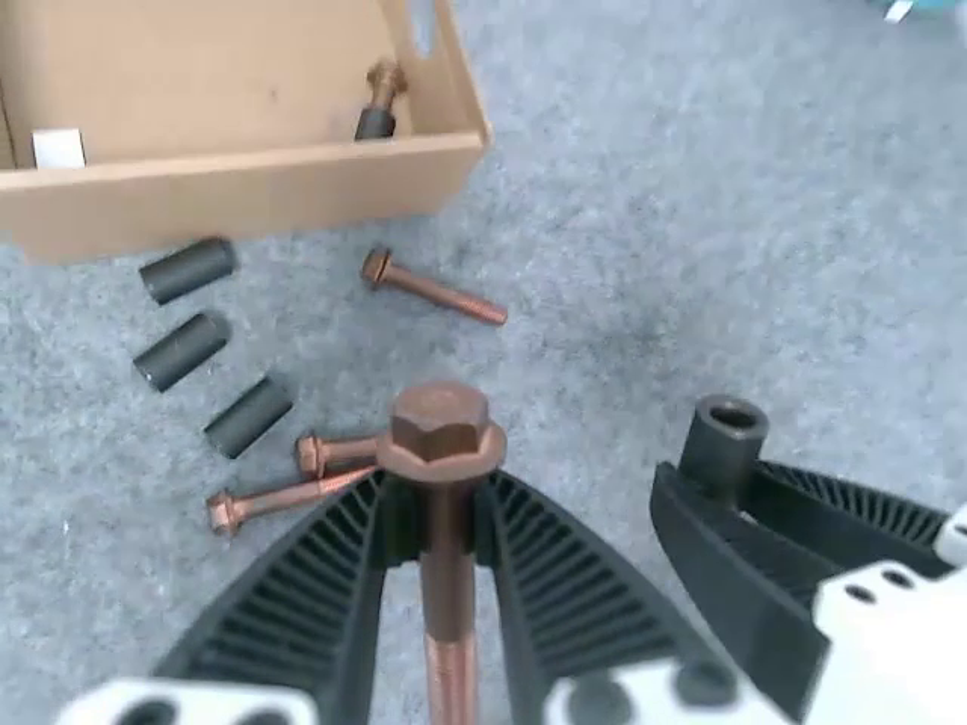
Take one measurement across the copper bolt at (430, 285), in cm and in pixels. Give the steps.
True size ≈ 7.4 cm
Edge pixels: (365, 263), (505, 310)
Size in the image = √((505 − 365)² + (310 − 263)²) = 148 px
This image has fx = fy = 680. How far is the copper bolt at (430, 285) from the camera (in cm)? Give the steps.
Depth = focal length × true size ÷ size in the image = 680 × 7.4 ÷ 148 = 34.0 cm
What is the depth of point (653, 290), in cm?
38.9
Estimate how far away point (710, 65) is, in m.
0.446
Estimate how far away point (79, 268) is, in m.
0.292
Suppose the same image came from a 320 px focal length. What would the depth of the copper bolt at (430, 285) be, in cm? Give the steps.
Depth = focal length × true size ÷ size in the image = 320 × 7.4 ÷ 148 = 16.0 cm
